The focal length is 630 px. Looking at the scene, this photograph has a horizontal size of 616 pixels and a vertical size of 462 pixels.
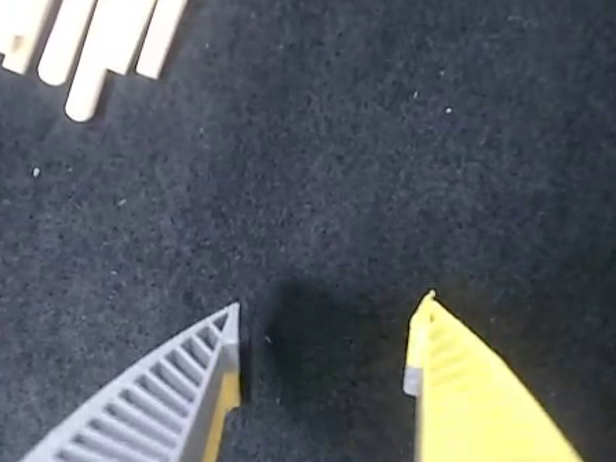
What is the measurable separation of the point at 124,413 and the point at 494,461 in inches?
2.12

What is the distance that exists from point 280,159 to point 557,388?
0.230ft

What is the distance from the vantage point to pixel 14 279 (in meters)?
0.14

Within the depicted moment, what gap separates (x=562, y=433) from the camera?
124 mm

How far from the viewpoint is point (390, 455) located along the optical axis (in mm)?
128

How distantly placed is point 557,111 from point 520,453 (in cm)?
6.8

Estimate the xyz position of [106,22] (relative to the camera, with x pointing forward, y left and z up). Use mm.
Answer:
(126, 41, 42)

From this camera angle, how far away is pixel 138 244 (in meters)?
0.13

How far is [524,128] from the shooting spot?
0.404 feet

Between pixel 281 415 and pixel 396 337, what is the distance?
0.095 ft

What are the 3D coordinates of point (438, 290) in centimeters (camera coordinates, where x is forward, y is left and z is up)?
(12.6, -2.6, -1.2)

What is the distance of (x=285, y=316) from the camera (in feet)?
0.42

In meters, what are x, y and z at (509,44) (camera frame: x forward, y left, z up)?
(0.123, -0.039, 0.036)

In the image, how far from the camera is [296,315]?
129 millimetres

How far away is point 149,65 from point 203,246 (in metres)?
0.04

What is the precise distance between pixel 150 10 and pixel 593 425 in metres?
0.12

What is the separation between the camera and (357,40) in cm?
12.5

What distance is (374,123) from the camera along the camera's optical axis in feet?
0.41
